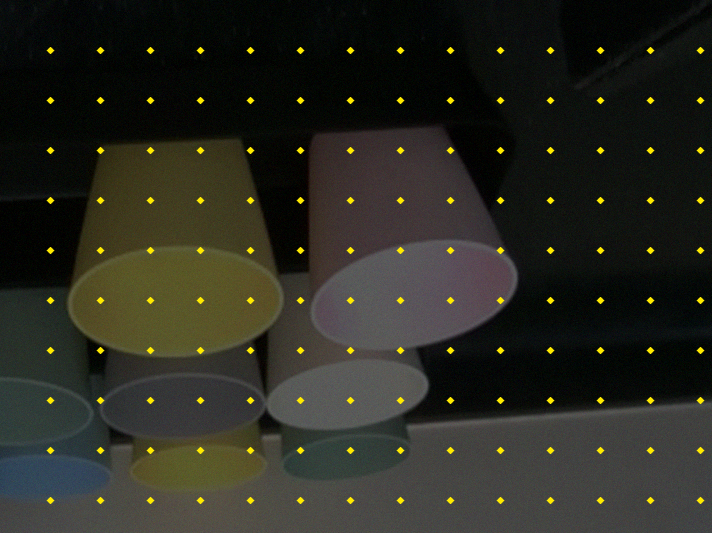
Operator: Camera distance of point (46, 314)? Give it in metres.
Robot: 0.327 metres
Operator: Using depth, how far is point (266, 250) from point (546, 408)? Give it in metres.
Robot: 0.345 metres
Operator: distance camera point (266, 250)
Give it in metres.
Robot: 0.266 metres
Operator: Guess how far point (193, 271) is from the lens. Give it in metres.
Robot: 0.303 metres
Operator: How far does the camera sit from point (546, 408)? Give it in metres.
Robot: 0.550 metres
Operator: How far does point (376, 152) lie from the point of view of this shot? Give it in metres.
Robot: 0.285 metres
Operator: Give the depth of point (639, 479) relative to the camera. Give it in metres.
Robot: 0.548 metres
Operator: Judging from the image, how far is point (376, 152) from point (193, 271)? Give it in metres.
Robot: 0.089 metres
